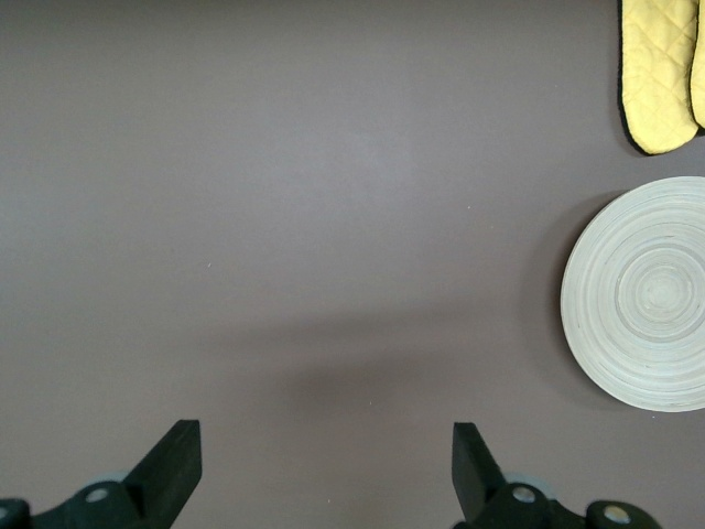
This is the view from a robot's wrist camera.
### How far does the surface at [273, 227] lie from the point of view of this shot?
A. 54.9 cm
B. 155.9 cm
C. 32.6 cm
D. 92.5 cm
A.

### The surface at [170, 294] — depth?
A. 81.4 cm
B. 119.0 cm
C. 55.7 cm
D. 173.8 cm
C.

### Roughly how far is the surface at [170, 294] from the surface at [664, 453] in the actual scene?
A. 31.7 cm
B. 104.5 cm
C. 47.2 cm
D. 70.2 cm
D.

### Estimate the true distance between the surface at [430, 511] and the surface at [549, 243].
A. 82.5 cm
B. 39.9 cm
C. 170.4 cm
B.

